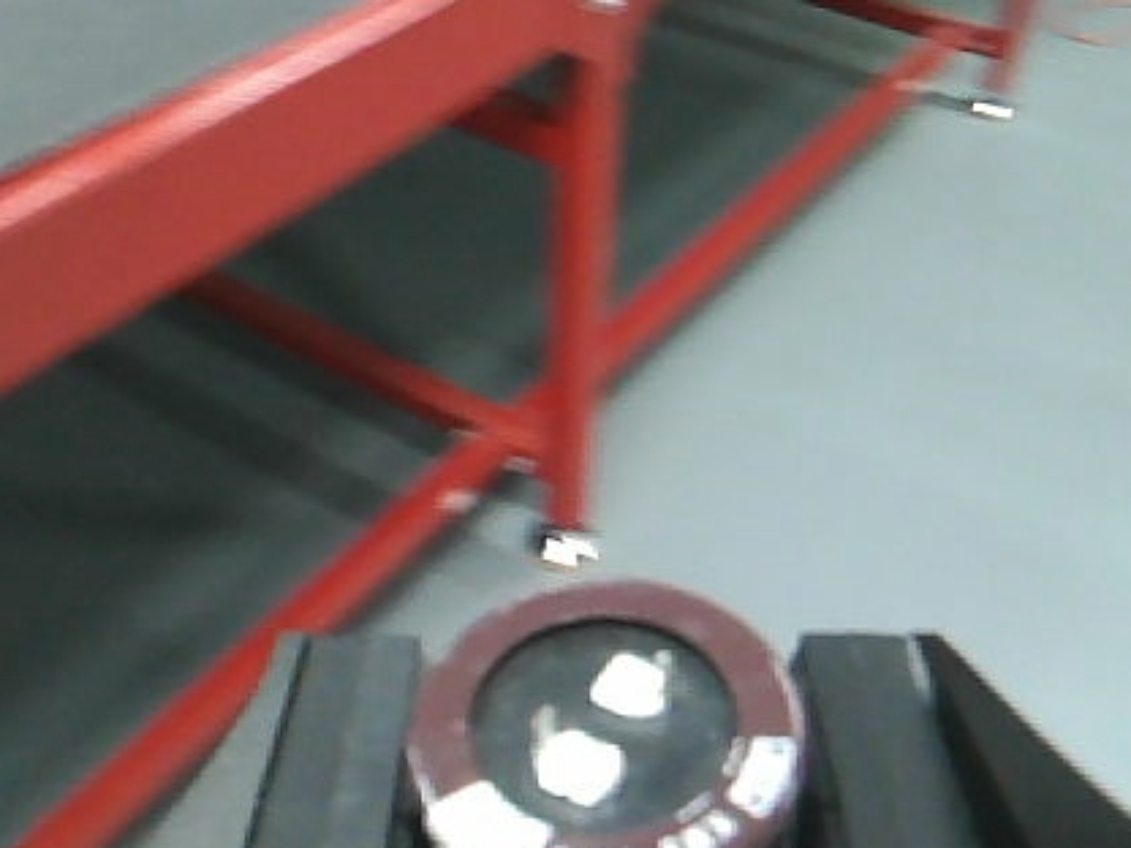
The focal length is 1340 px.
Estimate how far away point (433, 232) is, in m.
1.974
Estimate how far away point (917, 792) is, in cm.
10.3
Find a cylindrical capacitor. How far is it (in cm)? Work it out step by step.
Position in the image: (610, 735)
Edge pixels: (428, 822), (787, 822)
Apparent size = 787 − 428 = 359 px
Physical size ≈ 2.7 cm
Distance from the camera = focal length × physical size ÷ apparent size = 1340 × 2.7 ÷ 359 = 10.1 cm
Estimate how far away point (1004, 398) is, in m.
1.751
